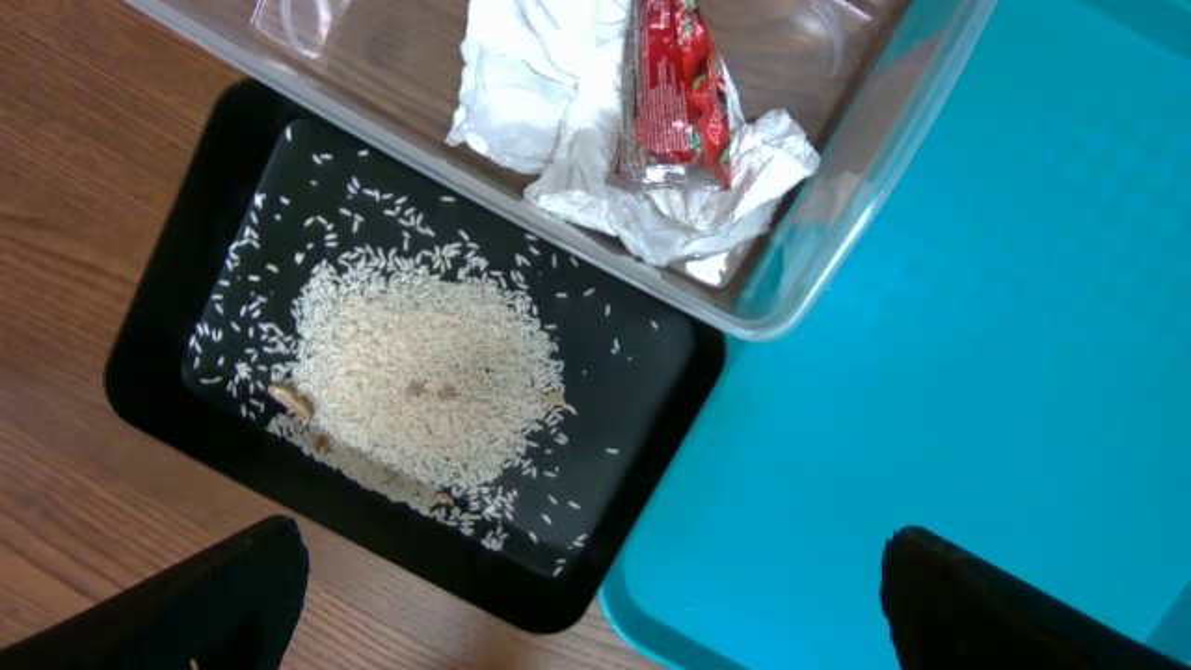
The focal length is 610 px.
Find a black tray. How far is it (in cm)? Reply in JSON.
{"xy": [507, 583], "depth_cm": 33.1}
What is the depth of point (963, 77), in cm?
30.0
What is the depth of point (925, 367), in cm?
31.8
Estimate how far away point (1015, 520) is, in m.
0.324
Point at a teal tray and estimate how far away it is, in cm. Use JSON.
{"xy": [964, 406], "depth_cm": 31.9}
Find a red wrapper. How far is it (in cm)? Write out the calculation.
Location: (676, 136)
Endpoints: (624, 93), (726, 95)
Size in pixels = sqrt((726 - 624)^2 + (95 - 93)^2) = 102 px
Actual size: about 4.6 cm
Distance = focal length * actual size / size in pixels = 610 * 4.6 / 102 = 27.5 cm
